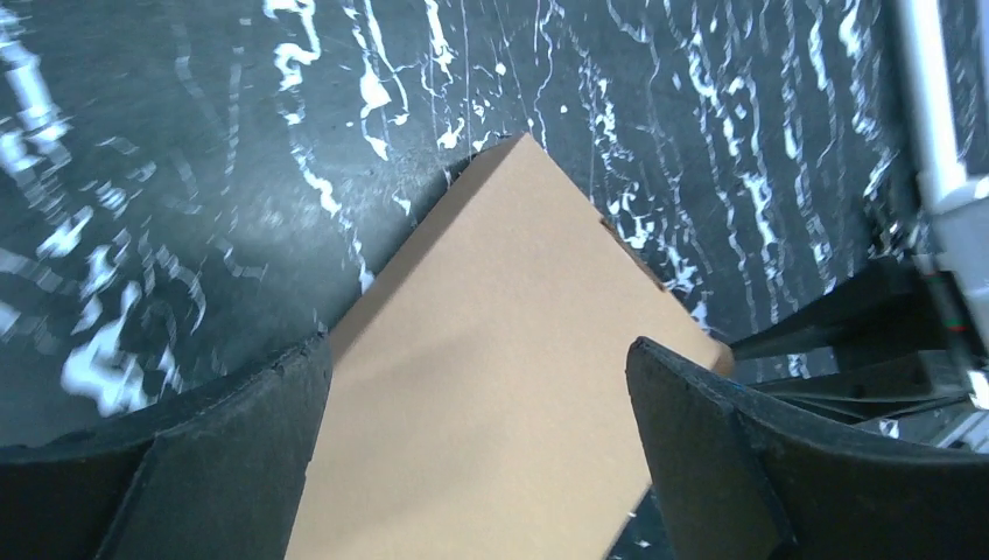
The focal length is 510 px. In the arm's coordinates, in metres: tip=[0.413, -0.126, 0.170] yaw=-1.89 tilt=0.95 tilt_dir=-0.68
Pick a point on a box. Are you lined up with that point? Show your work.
Box: pixel (478, 463)
Where the gripper would land, going straight down: (400, 323)
Error right in the image ~ 0.040 m
Error up in the image ~ -0.069 m
Image right, in the arm's axes = (cos(yaw), sin(yaw)) = (cos(-1.89), sin(-1.89)) = (-0.314, -0.949)
Image up, in the arm's axes = (-sin(yaw), cos(yaw)) = (0.949, -0.314)
Move = error right * image right + error up * image up = 0.040 * (-0.314, -0.949) + (-0.069) * (0.949, -0.314) = (-0.078, -0.016) m
New position = tip + move = (0.413, -0.126) + (-0.078, -0.016) = (0.335, -0.142) m
Distance to move = sqrt((-0.078)**2 + (-0.016)**2) = 0.080 m
Lined up (within 0.02 m)? 0.080 >= 0.02, so no
